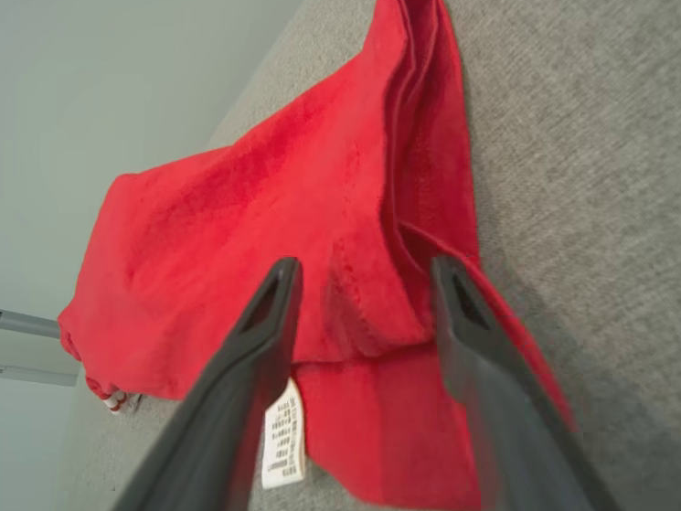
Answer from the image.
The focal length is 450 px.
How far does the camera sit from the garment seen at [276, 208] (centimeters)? About 18 cm.
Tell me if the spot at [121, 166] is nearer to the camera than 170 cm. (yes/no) Yes.
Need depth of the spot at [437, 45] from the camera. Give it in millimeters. It's roughly 141 mm from the lens.
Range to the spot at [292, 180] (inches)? Roughly 7 in.
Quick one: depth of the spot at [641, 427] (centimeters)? 8 cm or so.
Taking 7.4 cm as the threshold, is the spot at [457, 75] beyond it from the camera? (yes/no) Yes.
